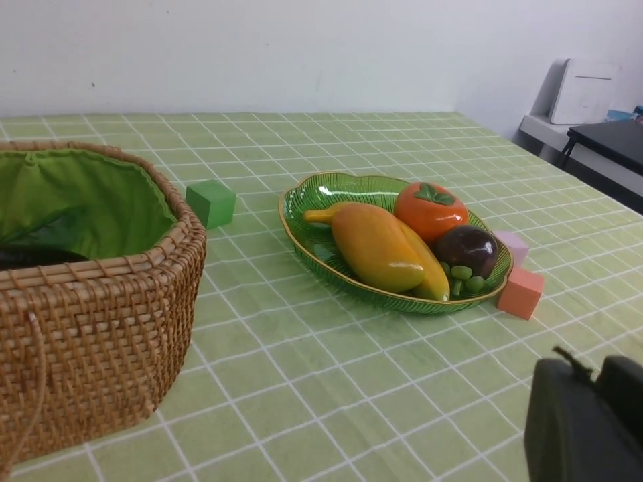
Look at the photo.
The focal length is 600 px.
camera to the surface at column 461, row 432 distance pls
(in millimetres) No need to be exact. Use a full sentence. In camera coordinates, the surface at column 461, row 432 has a depth of 448 mm.
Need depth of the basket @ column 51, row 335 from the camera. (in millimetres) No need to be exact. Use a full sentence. The basket @ column 51, row 335 sits 312 mm from the camera.
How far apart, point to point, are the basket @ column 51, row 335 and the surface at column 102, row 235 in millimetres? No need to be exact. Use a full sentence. A straight line from the basket @ column 51, row 335 to the surface at column 102, row 235 would be 130 mm long.
